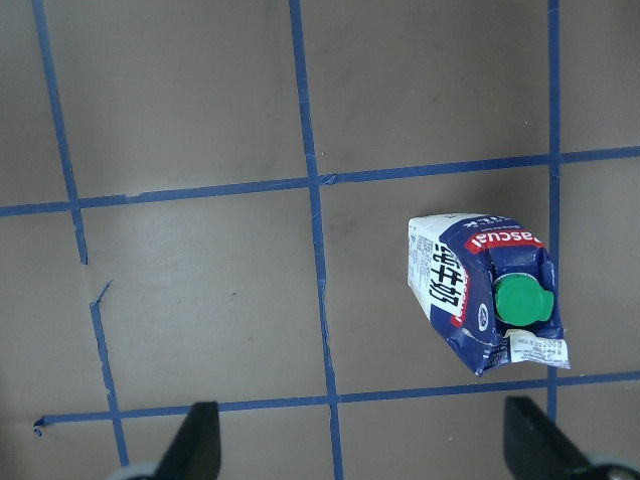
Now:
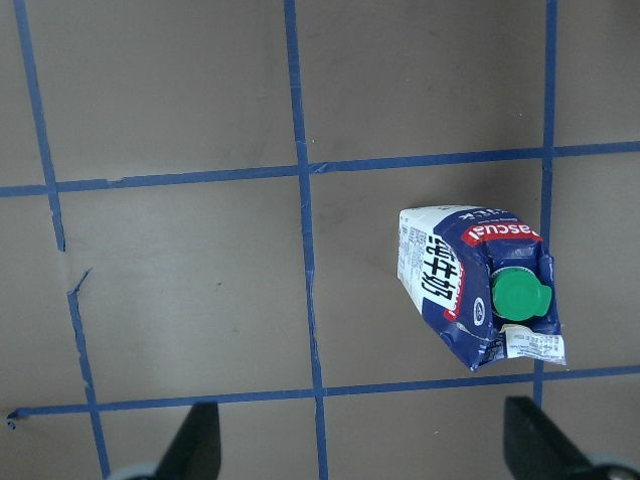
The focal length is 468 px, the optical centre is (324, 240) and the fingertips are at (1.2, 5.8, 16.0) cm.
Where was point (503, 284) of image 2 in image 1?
[506, 290]
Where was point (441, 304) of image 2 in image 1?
[448, 310]
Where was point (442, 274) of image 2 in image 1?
[448, 281]
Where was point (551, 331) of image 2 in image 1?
[554, 336]
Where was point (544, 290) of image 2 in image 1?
[546, 295]
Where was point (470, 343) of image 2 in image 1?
[475, 348]
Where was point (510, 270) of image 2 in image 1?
[513, 276]
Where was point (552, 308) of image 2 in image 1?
[555, 313]
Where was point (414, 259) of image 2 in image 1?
[422, 266]
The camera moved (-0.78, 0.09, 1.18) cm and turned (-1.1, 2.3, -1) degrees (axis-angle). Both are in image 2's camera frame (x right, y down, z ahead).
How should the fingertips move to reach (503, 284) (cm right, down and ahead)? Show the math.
Match in image 1: (506, 290)
Lens distortion: small
Corrected for the turn = (506, 290) rotated by (1.1, -2.3, 1) degrees = (484, 283)
Disparity in x = 484 - 503 = -19 px
Pixels from centre = 484 - 324 = 160 px
Depth = (focal length · move right - pixels from centre · move ahead) / disparity = (468 · (-0.78) - 160 · 1.18) / (-19) = (-365.04 - 188.8) / (-19) = -553.84 / (-19) = 29.1 cm
Right of the camera = (x - centre x) · depth / focal length = (503 - 324) · 29.1 / 468 = 11.1 cm
Down from the camera = (y - centre y) · depth / focal length = (284 - 240) · 29.1 / 468 = 2.7 cm
Offset = (right, down, depth) - fingertips = (11.1, 2.7, 29.1) - (1.2, 5.8, 16.0) = (9.9, -3.1, 13.1) cm
Between the fingers? no
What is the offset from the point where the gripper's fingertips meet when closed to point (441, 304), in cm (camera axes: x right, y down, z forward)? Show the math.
Match in image 1: (448, 310)
Lens distortion: small
Corrected for the turn = (448, 310) rotated by (1.1, -2.3, 1) degrees = (427, 302)
Disparity in x = 427 - 441 = -14 px
Pixels from centre = 427 - 324 = 103 px
Depth = (focal length · move right - pixels from centre · move ahead) / disparity = (468 · (-0.78) - 103 · 1.18) / (-14) = (-365.04 - 121.54) / (-14) = -486.58 / (-14) = 34.8 cm
Right of the camera = (x - centre x) · depth / focal length = (441 - 324) · 34.8 / 468 = 8.7 cm
Down from the camera = (y - centre y) · depth / focal length = (304 - 240) · 34.8 / 468 = 4.8 cm
Offset = (right, down, depth) - fingertips = (8.7, 4.8, 34.8) - (1.2, 5.8, 16.0) = (7.5, -1.0, 18.8) cm
Between the fingers? no
